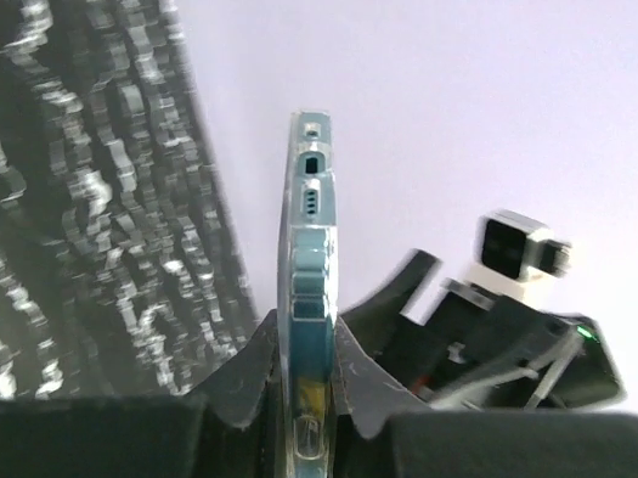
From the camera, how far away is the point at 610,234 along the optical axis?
0.68 metres

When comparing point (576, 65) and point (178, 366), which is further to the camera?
point (576, 65)

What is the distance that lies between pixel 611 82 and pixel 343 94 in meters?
0.35

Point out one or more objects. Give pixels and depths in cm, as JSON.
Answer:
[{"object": "case", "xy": [309, 246], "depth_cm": 9.5}]

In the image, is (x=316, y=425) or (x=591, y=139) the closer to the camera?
(x=316, y=425)

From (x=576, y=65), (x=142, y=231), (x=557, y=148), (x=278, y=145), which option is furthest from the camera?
(x=278, y=145)

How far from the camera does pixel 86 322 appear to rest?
401mm

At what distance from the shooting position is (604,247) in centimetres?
69.2

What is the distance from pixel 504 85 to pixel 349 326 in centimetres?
47.3

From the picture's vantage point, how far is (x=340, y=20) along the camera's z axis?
65.3cm

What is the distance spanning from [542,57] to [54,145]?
0.58 m

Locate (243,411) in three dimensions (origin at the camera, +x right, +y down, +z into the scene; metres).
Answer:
(-0.012, 0.027, 0.072)

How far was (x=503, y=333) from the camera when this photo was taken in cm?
31.6

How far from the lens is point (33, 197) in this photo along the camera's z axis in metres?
0.36

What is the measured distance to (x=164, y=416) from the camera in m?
0.04

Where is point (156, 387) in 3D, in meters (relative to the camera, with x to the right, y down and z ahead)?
(-0.169, 0.154, 0.483)

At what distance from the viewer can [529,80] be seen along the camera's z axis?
0.64 meters

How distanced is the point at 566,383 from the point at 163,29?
1.885 ft
